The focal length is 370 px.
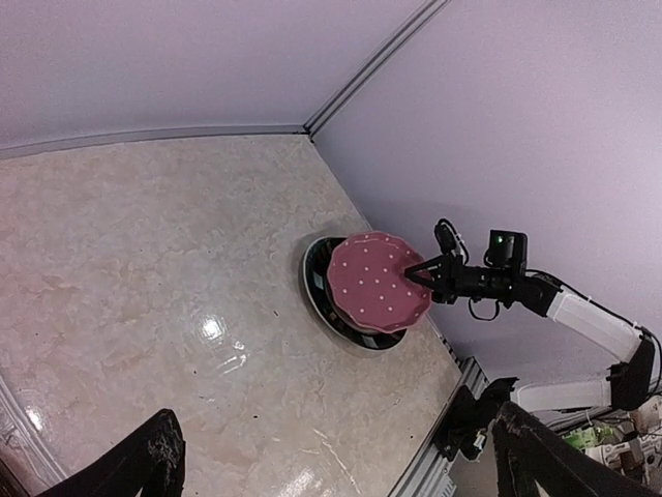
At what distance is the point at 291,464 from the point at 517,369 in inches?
25.02

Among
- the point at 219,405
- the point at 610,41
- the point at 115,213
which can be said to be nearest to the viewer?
the point at 219,405

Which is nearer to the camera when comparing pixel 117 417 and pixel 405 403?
pixel 117 417

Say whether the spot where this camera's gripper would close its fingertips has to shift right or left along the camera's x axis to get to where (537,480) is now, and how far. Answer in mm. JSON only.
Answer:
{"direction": "right", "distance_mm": 51}

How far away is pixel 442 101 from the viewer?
2.476 ft

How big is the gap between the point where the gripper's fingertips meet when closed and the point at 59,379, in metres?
0.368

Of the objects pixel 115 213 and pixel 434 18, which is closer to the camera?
pixel 115 213

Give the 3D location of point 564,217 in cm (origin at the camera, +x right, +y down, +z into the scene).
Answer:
(49.0, -6.6, 66.5)

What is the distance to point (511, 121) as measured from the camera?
0.681 m

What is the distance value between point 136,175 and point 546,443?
579mm

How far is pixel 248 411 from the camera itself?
43.3 centimetres

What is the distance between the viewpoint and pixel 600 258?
25.01 inches

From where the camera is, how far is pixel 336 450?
0.481 m

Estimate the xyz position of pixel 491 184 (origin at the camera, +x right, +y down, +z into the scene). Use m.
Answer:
(0.349, -0.141, 0.742)

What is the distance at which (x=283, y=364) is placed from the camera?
1.662 feet

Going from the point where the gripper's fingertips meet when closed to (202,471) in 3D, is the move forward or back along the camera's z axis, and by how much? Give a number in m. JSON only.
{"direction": "forward", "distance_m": 0.255}

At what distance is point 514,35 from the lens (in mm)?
620

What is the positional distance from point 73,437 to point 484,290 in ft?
2.082

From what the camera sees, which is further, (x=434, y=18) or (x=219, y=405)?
(x=434, y=18)

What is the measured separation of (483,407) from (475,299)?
0.705ft

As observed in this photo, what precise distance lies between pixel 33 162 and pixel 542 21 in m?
0.951

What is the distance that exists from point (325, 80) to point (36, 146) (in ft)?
2.021

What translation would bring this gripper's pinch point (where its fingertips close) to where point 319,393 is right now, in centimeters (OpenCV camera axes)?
(-2.1, 16.6, 42.6)

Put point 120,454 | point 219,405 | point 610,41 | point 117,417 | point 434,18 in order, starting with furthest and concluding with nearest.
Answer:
1. point 434,18
2. point 610,41
3. point 219,405
4. point 117,417
5. point 120,454

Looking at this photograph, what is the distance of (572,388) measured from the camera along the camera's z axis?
0.511 m

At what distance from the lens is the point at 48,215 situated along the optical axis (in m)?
0.371

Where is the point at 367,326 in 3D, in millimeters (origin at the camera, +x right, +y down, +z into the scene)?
(58, 128, 594)
